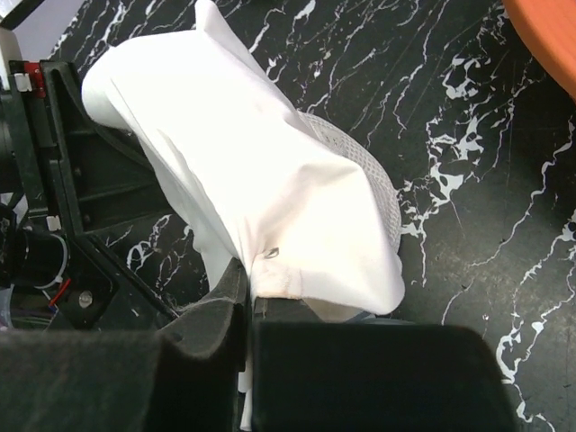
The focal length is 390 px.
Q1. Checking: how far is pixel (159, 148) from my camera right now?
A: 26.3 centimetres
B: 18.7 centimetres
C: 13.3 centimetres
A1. C: 13.3 centimetres

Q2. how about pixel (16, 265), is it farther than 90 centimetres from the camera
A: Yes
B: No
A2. B: No

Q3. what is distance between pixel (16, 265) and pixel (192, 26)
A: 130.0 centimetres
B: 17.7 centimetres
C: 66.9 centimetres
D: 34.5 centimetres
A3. D: 34.5 centimetres

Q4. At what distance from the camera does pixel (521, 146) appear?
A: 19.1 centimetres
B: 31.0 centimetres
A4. B: 31.0 centimetres

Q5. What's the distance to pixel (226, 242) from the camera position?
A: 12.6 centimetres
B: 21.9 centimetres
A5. A: 12.6 centimetres

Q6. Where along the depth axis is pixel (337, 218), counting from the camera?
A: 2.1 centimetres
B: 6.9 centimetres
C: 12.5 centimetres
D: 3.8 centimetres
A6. C: 12.5 centimetres

